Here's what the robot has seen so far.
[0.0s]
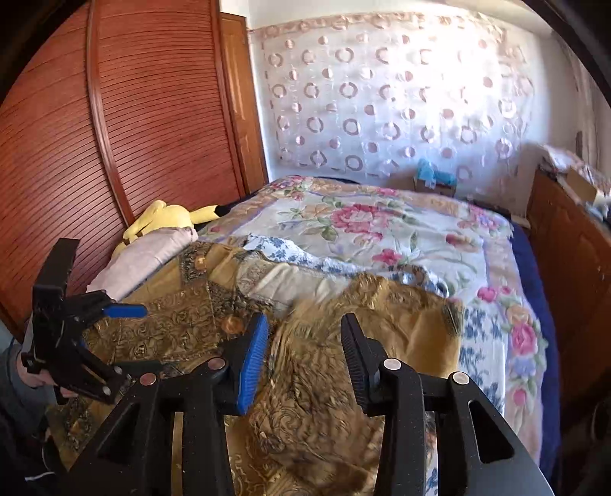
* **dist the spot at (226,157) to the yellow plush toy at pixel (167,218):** 0.553 metres
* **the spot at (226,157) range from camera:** 1.113 metres
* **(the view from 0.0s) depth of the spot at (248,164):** 1.903 metres
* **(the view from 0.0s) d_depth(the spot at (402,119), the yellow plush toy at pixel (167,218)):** 0.659 metres
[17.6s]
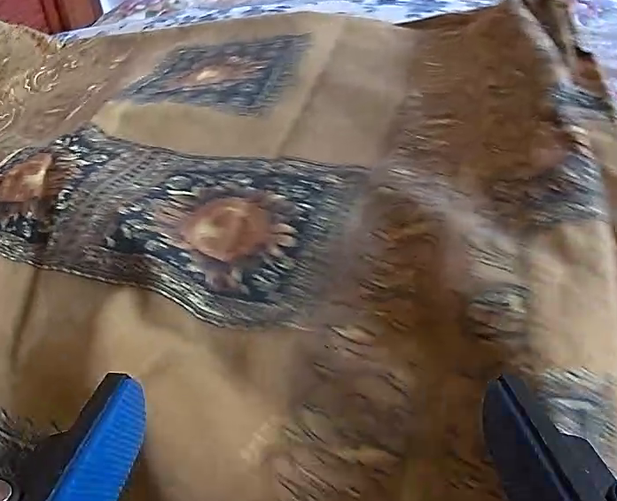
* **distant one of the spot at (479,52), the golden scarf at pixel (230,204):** the spot at (479,52)
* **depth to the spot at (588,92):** 0.233 metres
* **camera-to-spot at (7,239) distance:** 0.217 metres
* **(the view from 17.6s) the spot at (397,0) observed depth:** 1.155 metres
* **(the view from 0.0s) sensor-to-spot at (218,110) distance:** 0.955 metres
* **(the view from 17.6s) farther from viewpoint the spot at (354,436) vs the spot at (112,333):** the spot at (112,333)
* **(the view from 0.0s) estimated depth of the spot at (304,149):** 1.900 metres
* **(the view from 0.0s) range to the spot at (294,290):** 0.317 metres
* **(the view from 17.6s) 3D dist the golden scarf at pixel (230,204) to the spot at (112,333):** 0.077 metres
